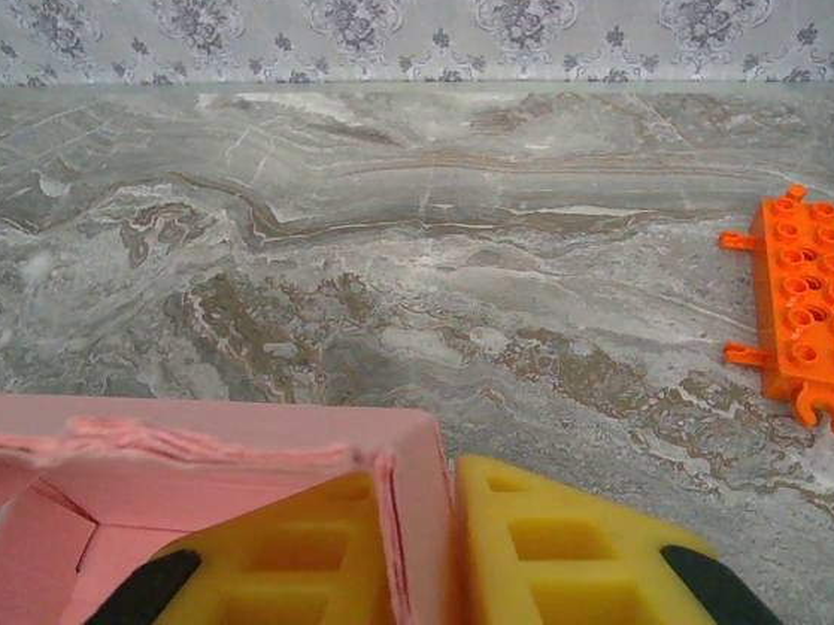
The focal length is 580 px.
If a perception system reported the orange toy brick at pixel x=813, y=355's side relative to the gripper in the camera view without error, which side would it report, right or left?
right
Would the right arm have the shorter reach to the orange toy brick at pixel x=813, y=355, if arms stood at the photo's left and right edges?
yes
